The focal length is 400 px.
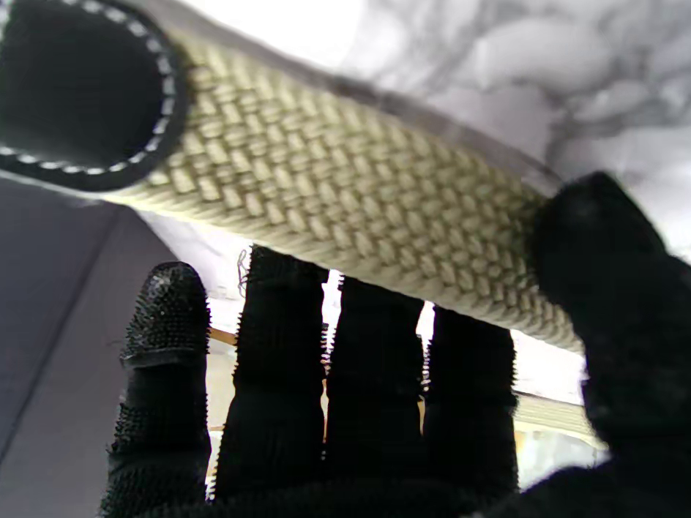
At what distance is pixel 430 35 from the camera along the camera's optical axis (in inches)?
2.62

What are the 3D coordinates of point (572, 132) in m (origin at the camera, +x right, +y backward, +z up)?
(0.045, -0.078, 0.025)

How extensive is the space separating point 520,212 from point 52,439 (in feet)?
0.60

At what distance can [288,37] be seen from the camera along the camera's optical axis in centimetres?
7.4

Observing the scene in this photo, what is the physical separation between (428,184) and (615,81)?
0.04 metres

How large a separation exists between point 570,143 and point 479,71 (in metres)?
0.03

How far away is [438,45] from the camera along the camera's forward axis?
6.8 cm

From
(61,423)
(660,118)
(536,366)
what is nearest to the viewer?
(660,118)

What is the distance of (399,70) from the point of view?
0.245 ft

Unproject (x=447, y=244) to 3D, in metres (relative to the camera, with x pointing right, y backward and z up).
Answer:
(0.021, -0.080, 0.003)

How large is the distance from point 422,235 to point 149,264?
16.4 centimetres

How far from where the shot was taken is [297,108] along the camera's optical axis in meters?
0.07

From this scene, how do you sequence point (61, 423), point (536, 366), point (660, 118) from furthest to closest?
1. point (536, 366)
2. point (61, 423)
3. point (660, 118)

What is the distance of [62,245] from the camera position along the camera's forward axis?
15.4 centimetres

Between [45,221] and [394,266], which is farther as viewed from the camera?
[45,221]

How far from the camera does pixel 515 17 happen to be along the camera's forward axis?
6.0 cm

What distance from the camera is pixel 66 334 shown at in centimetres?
14.7

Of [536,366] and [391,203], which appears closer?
[391,203]

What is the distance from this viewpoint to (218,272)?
23.8 cm

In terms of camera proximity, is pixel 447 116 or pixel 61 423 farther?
pixel 61 423

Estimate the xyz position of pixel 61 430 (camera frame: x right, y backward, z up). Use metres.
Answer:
(-0.112, -0.156, -0.068)

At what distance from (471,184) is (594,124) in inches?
0.98

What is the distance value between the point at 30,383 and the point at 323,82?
14.3 cm
